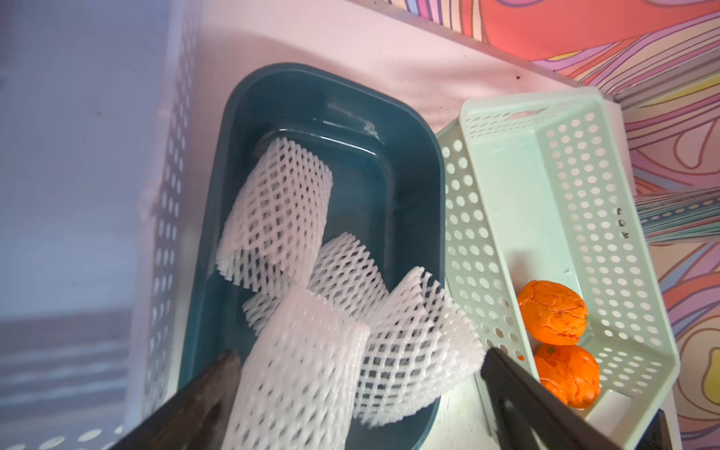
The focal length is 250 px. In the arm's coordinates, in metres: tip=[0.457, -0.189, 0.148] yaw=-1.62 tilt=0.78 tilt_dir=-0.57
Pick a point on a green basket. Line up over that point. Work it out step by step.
Green basket: at (506, 218)
Where the gripper would land: (331, 341)
Error right in the picture ≈ 0.265 m
Error up in the picture ≈ 0.096 m
Picture right, in the arm's axes = (cos(yaw), sin(yaw)) = (cos(-1.62), sin(-1.62)) = (-0.049, -0.999)
Picture up, in the arm's axes = (-sin(yaw), cos(yaw)) = (0.999, -0.049)
Move = error right × picture right + error up × picture up = 0.265 × (-0.049, -0.999) + 0.096 × (0.999, -0.049) = (0.083, -0.269) m
Goal = tip + move = (0.457, -0.189) + (0.083, -0.269) = (0.540, -0.458) m
Distance to move = √(0.083² + (-0.269)²) = 0.282 m
Lined up before moving (within 0.02 m)? 0.282 ≥ 0.02, so no
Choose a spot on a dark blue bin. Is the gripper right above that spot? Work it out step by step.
Dark blue bin: at (413, 203)
Where the gripper would land: (331, 341)
Error right in the picture ≈ 0.095 m
Error up in the picture ≈ 0.091 m
Picture right, in the arm's axes = (cos(yaw), sin(yaw)) = (cos(-1.62), sin(-1.62)) = (-0.049, -0.999)
Picture up, in the arm's axes = (-sin(yaw), cos(yaw)) = (0.999, -0.049)
Move = error right × picture right + error up × picture up = 0.095 × (-0.049, -0.999) + 0.091 × (0.999, -0.049) = (0.086, -0.099) m
Goal = tip + move = (0.457, -0.189) + (0.086, -0.099) = (0.543, -0.288) m
Distance to move = √(0.086² + (-0.099)²) = 0.131 m
Lined up (within 0.02 m)? 0.131 ≥ 0.02, so no
